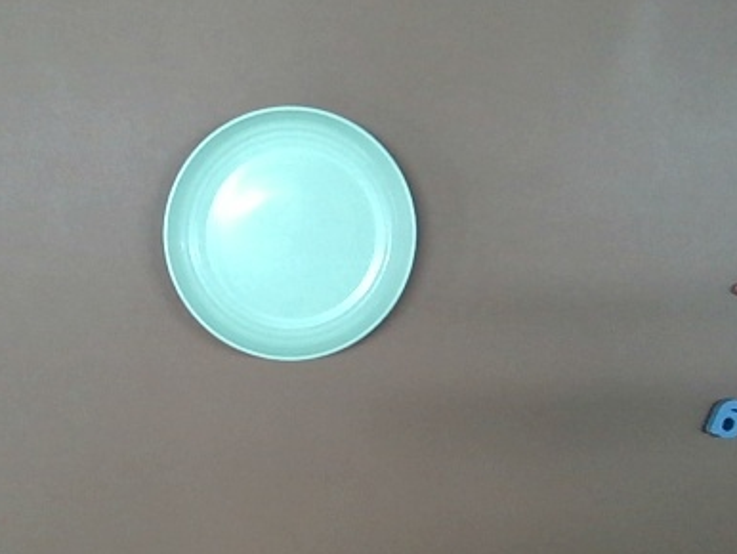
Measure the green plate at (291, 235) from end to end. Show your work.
Real span ≈ 20.0 cm
Edge pixels: (290, 106), (290, 362)
Span in pixels = 362 - 106 = 256 px
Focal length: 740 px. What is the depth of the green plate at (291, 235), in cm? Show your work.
Distance from the camera = focal length × real span / span in pixels = 740 × 20.0 / 256 = 57.8 cm
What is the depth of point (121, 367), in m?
0.63
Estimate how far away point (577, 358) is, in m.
0.61
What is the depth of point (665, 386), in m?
0.61
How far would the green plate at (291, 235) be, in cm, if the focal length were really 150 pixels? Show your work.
Distance from the camera = focal length × real span / span in pixels = 150 × 20.0 / 256 = 11.7 cm
